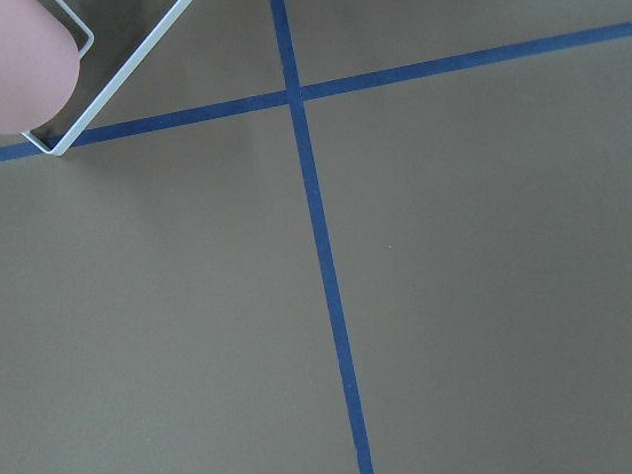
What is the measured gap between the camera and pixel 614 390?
0.378 metres

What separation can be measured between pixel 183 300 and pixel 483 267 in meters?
0.211

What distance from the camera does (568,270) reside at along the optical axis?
1.230ft

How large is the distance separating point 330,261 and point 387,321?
0.190 ft

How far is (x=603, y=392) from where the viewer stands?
1.241ft

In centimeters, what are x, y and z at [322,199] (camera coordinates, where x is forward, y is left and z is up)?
(37.2, -0.4, 2.6)

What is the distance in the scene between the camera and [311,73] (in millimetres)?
369

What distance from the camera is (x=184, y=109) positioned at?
369 mm

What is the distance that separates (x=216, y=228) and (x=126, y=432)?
0.526 feet

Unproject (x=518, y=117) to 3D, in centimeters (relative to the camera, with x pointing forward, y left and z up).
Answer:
(37.0, -13.9, 8.2)

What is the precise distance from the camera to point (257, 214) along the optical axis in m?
0.372

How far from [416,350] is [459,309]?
42mm

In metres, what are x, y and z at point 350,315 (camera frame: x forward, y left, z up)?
(0.375, -0.024, -0.055)

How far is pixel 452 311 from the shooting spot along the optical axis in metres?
0.376

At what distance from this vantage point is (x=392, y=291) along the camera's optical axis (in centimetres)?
37.5

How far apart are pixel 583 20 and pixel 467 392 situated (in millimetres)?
268

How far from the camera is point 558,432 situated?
0.379 m

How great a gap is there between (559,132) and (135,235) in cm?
30.3
